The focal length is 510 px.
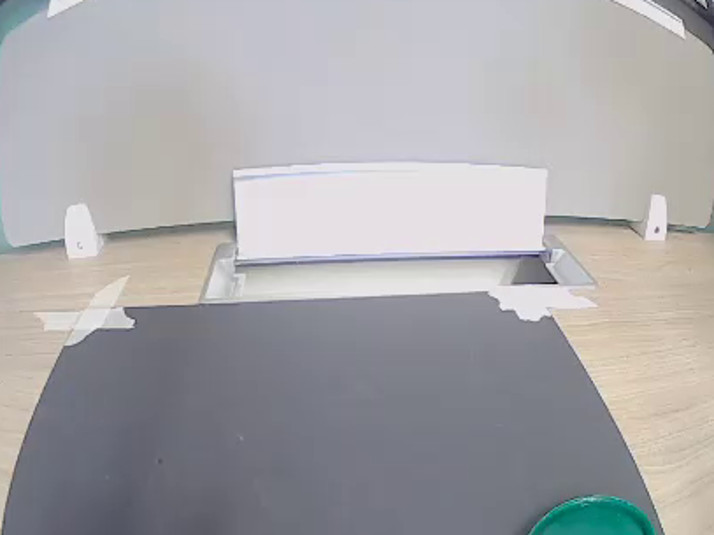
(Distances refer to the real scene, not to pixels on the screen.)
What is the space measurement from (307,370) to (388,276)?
0.554 feet

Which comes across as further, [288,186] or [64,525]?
[288,186]

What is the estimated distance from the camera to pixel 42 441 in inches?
9.08

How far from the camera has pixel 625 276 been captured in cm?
44.1

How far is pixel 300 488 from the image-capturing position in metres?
0.230

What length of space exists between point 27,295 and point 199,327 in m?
0.229

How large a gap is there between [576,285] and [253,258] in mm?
307

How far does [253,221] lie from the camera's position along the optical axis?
468mm

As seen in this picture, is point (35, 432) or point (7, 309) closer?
point (35, 432)

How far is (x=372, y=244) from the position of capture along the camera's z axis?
484 mm

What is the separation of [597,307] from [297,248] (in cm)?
28.6

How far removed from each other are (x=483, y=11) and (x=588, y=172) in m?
0.223

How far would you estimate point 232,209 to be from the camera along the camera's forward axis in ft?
1.592

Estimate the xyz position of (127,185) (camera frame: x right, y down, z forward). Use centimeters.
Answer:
(-23.9, -9.0, 45.7)

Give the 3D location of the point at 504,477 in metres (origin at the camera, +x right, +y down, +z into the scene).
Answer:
(0.079, 0.111, 0.234)

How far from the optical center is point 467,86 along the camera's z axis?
0.450m

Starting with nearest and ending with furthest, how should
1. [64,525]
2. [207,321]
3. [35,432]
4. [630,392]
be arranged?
[64,525] < [35,432] < [630,392] < [207,321]

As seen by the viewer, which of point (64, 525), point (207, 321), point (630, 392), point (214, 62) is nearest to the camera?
point (64, 525)

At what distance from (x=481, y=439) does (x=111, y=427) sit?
0.223 metres

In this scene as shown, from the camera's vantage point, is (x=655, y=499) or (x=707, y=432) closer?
(x=655, y=499)

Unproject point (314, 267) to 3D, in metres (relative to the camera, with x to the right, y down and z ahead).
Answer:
(-0.039, 0.000, 0.471)

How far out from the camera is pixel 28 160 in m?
0.419

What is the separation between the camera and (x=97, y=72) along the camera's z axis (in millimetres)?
394
